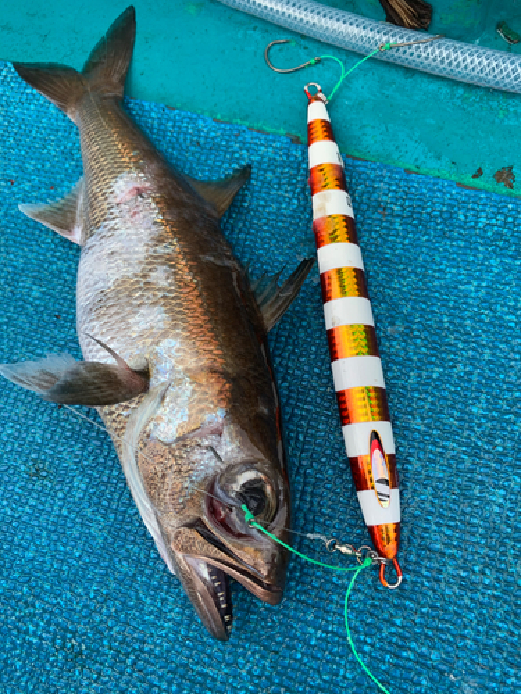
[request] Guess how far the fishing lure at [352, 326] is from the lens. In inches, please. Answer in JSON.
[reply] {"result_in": 13.6}
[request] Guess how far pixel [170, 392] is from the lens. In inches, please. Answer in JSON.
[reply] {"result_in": 11.9}
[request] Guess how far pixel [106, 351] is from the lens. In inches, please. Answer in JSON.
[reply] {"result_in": 12.8}
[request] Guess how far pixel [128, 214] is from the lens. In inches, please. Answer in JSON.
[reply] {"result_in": 13.6}
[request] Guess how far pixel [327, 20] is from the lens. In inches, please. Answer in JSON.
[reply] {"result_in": 16.1}
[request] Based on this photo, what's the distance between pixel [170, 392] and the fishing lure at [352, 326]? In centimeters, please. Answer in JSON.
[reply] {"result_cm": 9.4}
